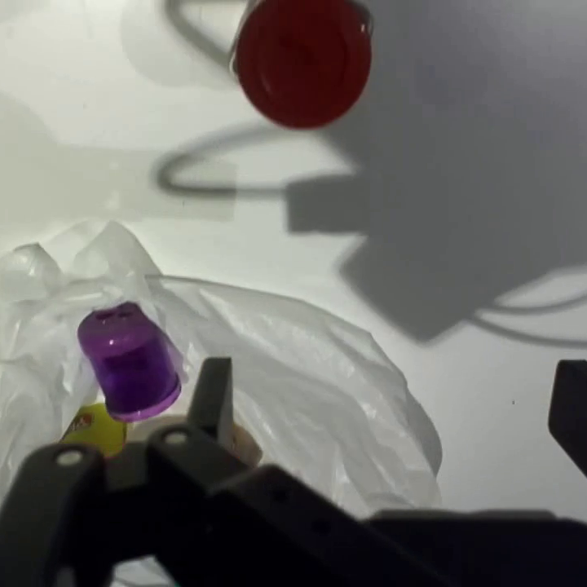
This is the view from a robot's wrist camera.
**Question:** I'm curious how wide the purple cup is.
(1) 153 mm (2) 68 mm (3) 102 mm (4) 45 mm
**Answer:** 4

**Question:** Figure out the length of the purple cup.
(1) 134 mm (2) 34 mm (3) 67 mm
**Answer:** 3

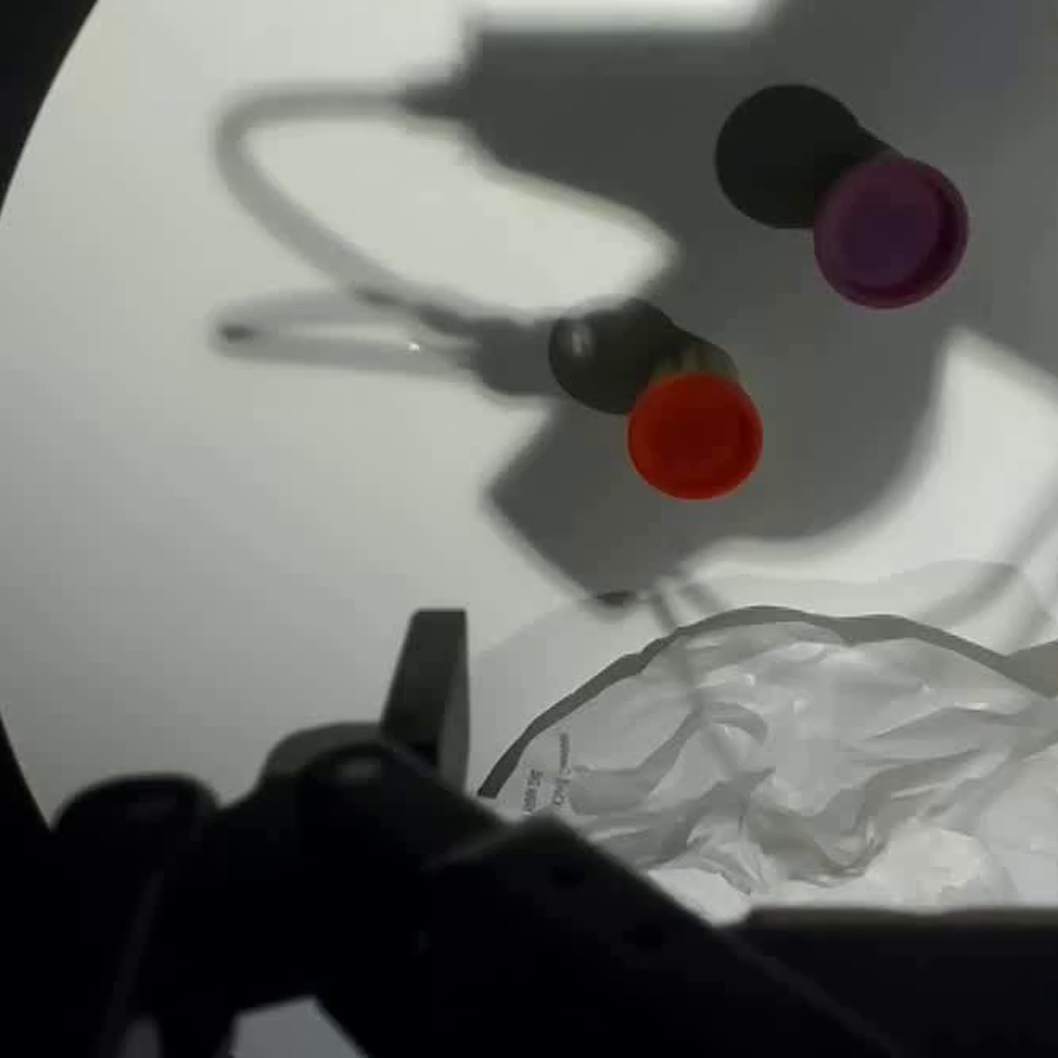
**Question:** I'm curious how wide the lid at x=697, y=431 is.
(1) 77 mm (2) 51 mm
**Answer:** 2

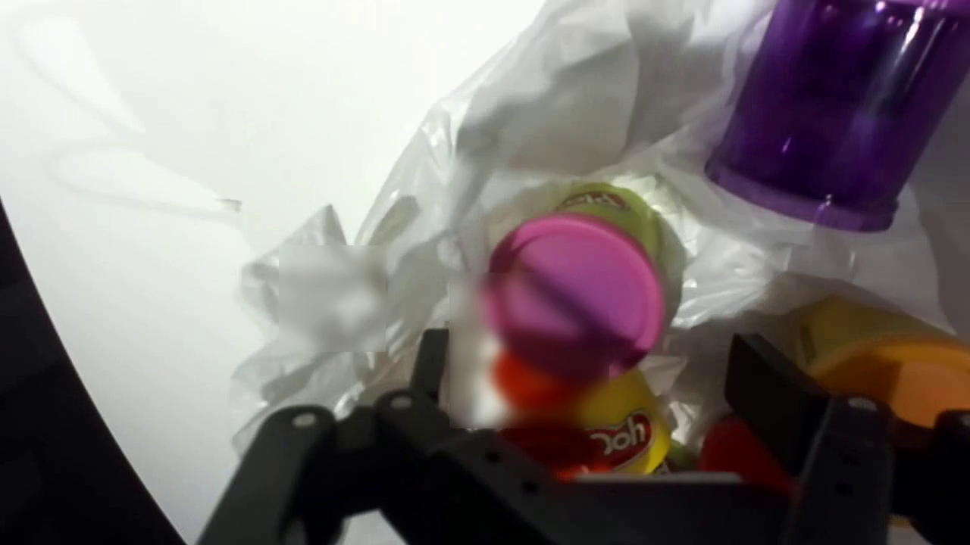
**Question:** I'm curious how wide the pink lid at x=574, y=292 is.
(1) 100 mm (2) 50 mm
**Answer:** 2

